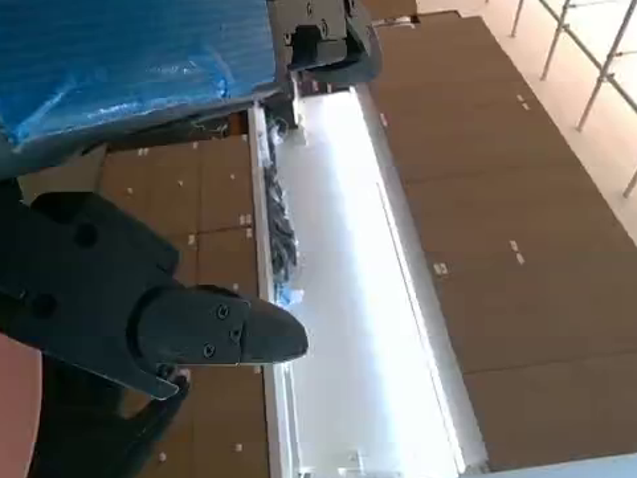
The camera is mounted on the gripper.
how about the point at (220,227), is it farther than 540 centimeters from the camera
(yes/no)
no
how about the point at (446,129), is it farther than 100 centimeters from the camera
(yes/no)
yes
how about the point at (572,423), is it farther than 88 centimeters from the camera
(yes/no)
yes
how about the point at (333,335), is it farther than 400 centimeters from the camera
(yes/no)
no
